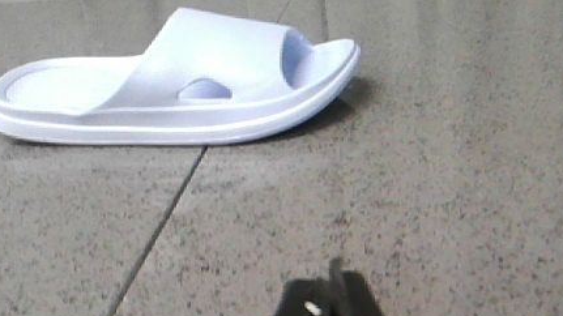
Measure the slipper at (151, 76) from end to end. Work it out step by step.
Real size ≈ 23.1 cm
Opposite edges: (3, 76), (352, 76)
Apparent size = 352 - 3 = 349 px
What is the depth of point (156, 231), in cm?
29.9
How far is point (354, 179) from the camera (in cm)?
32.4
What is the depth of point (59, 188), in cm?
34.6
